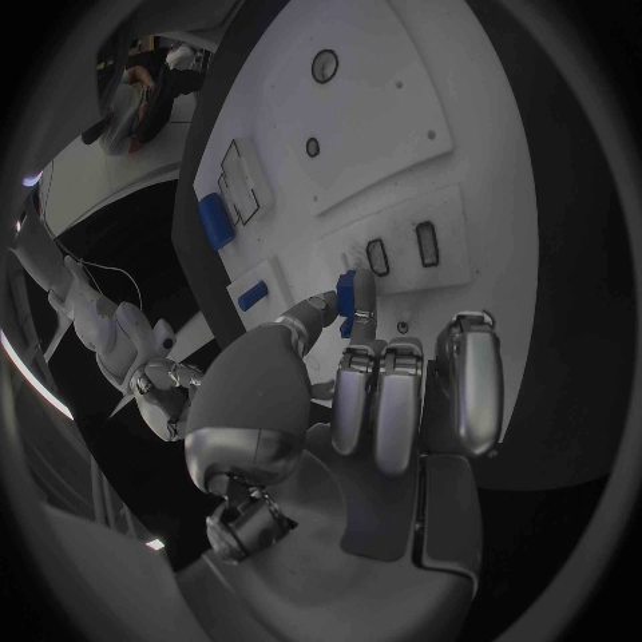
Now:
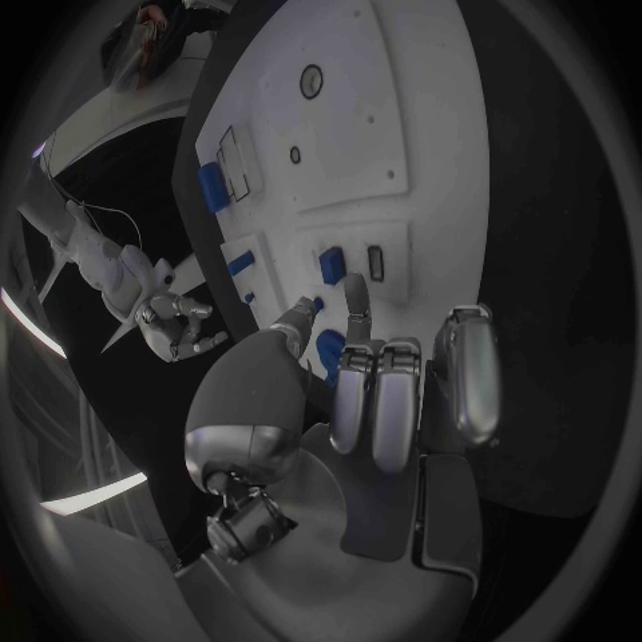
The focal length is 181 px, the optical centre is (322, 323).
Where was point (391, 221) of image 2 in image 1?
[437, 189]
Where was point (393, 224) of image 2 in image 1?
[442, 190]
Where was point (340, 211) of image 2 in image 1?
[372, 199]
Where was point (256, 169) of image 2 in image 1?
[264, 182]
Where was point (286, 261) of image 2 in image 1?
[307, 282]
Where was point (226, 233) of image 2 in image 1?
[232, 272]
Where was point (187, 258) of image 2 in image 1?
[192, 319]
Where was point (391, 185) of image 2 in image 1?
[433, 146]
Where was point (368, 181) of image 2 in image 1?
[406, 149]
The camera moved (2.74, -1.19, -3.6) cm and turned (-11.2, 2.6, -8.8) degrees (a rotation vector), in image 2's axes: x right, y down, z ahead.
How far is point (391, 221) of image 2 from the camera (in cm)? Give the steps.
In image 1: (437, 189)
Lens distortion: too large to triangulate
Depth by eye ≈ 10.8 cm
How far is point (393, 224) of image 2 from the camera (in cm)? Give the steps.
In image 1: (442, 190)
Lens distortion: too large to triangulate
Depth by eye ≈ 10.5 cm
